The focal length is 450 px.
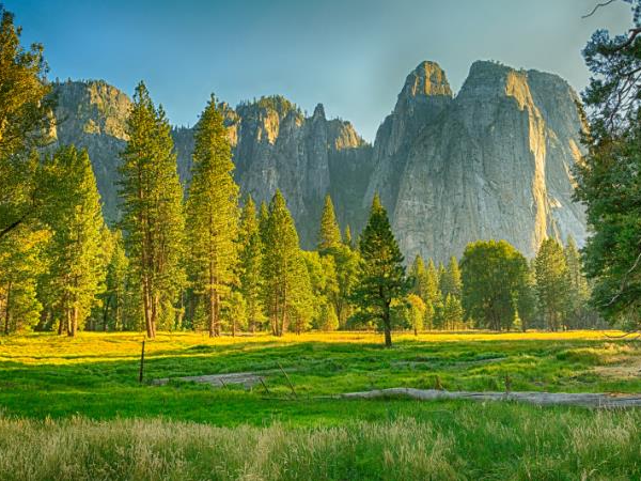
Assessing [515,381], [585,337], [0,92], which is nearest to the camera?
[515,381]

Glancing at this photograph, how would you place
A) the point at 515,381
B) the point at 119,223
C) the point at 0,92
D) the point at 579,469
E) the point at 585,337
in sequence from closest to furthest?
1. the point at 579,469
2. the point at 515,381
3. the point at 0,92
4. the point at 119,223
5. the point at 585,337

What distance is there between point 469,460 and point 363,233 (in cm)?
3596

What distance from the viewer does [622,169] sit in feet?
32.0

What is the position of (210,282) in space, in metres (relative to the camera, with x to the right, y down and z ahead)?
(-11.01, 4.28, 46.00)

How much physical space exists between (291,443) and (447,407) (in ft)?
19.3

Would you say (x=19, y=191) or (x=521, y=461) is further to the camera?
(x=19, y=191)

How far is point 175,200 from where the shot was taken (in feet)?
140

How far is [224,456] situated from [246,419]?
17.0ft

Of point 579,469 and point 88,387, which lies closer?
point 579,469

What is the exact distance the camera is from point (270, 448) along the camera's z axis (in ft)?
22.8

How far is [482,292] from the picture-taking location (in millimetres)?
77827

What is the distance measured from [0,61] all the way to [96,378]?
14981 mm

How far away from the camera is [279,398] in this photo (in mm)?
15510

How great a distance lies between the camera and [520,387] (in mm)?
15990

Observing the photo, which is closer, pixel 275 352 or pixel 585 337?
pixel 275 352

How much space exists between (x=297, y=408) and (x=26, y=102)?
64.0 ft

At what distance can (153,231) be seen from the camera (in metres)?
41.0

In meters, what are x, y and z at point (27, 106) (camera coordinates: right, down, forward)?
(-13.68, -6.27, 21.73)

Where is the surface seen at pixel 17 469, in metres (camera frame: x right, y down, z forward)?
(-3.98, 3.02, 6.13)

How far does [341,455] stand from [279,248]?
50436 millimetres

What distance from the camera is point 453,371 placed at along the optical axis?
23297 millimetres

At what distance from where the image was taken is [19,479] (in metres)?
5.88
